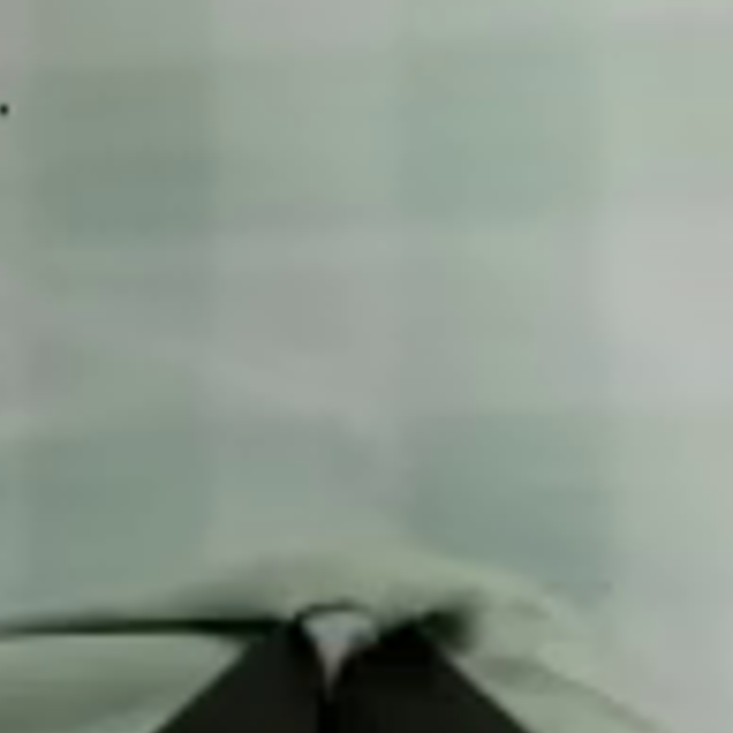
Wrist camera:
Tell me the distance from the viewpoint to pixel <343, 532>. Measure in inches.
The camera is 14.0 in from pixel <343, 532>.
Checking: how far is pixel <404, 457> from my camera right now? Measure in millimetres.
That's 355 mm.
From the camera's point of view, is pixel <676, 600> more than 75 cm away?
nope
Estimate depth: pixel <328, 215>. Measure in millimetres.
Approximately 364 mm.
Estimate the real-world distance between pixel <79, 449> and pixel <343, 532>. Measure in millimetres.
59 mm or so.
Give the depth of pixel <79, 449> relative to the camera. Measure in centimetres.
It's 36.5 cm away.
